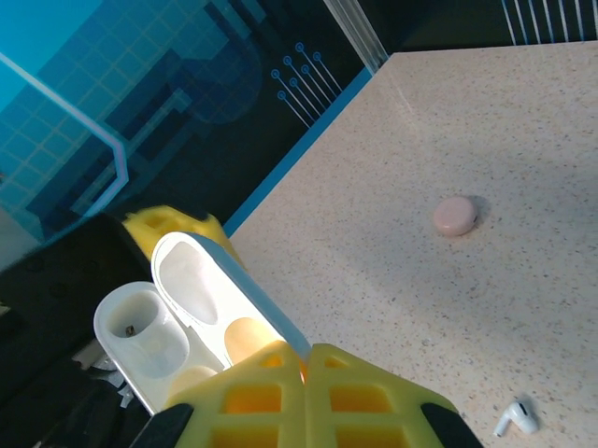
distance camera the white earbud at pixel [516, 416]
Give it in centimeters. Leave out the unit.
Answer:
27.1
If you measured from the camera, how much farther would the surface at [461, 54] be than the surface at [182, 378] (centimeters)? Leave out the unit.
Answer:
48.1
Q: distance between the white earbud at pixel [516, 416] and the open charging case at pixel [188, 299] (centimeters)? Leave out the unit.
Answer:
27.9
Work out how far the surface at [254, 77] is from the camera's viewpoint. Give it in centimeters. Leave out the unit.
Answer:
71.9
